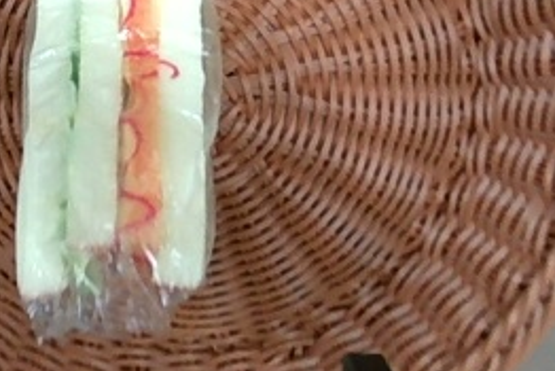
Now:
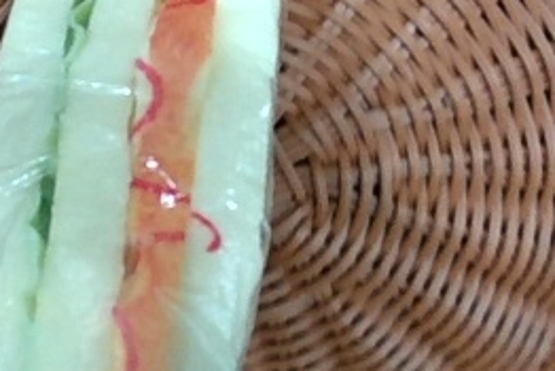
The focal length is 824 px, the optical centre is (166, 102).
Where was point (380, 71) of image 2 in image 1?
[277, 3]
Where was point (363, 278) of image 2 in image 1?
[286, 152]
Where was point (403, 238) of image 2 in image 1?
[310, 119]
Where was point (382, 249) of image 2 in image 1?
[296, 128]
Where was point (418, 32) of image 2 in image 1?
out of view
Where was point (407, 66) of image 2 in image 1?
out of view
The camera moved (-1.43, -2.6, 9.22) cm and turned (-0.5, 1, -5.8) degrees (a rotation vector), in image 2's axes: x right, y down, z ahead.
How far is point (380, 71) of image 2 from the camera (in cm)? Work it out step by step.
Same point in image 1: (277, 3)
Lens distortion: small
Corrected for the turn = (277, 3) rotated by (0.5, -1, 5.8) degrees = (272, 7)
Shift in x = 272 - 380 = -108 px
Pixels from centre = 272 - 166 = 106 px
Depth = (focal length * move right - pixels from centre * move ahead) / shift = (824 * (-1.43) - 106 * 9.22) / (-108) = (-1178.32 - 977.32) / (-108) = -2155.64 / (-108) = 20.0 cm
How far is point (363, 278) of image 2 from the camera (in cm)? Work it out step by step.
Same point in image 1: (286, 152)
Lens distortion: small
Corrected for the turn = (286, 152) rotated by (0.5, -1, 5.8) degrees = (266, 156)
Shift in y = 156 - 278 = -122 px
Pixels from centre = 156 - 102 = 54 px
Depth = (focal length * move down - pixels from centre * move ahead) / shift = (824 * (-2.6) - 54 * 9.22) / (-122) = (-2142.4 - 497.88) / (-122) = -2640.28 / (-122) = 21.6 cm
